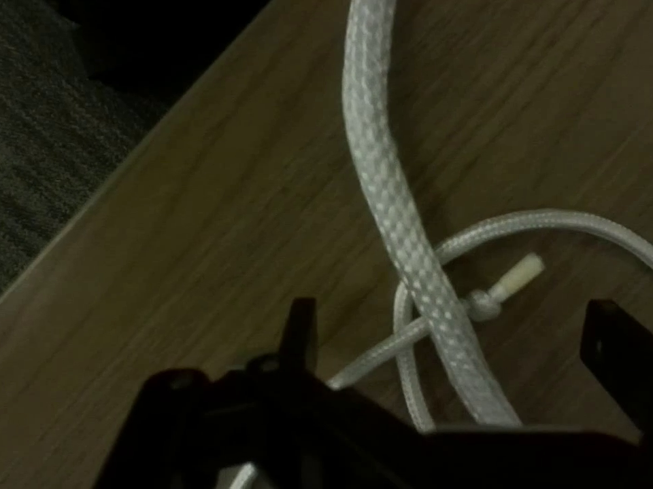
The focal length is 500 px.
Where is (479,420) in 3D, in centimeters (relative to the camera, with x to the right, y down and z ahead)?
(5.5, 6.3, 17.5)

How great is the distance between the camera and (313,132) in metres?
0.167

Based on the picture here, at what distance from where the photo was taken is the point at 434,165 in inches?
6.68

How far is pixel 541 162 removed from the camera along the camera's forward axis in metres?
0.171

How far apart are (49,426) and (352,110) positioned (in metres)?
0.148

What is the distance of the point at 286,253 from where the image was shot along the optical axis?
0.565 ft

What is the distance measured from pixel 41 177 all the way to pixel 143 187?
2.616 ft

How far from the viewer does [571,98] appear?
0.553 feet

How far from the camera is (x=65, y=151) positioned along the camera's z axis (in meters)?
0.844

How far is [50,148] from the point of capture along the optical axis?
0.842m

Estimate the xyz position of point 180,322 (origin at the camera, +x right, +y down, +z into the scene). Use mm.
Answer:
(-50, 27, 174)

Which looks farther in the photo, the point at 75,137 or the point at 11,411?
the point at 75,137

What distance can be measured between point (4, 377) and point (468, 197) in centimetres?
16.9

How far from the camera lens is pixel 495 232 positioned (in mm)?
169

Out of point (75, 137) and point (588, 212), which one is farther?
point (75, 137)

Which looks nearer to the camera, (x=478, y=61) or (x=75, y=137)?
(x=478, y=61)

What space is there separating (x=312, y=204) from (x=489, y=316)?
7.5 cm
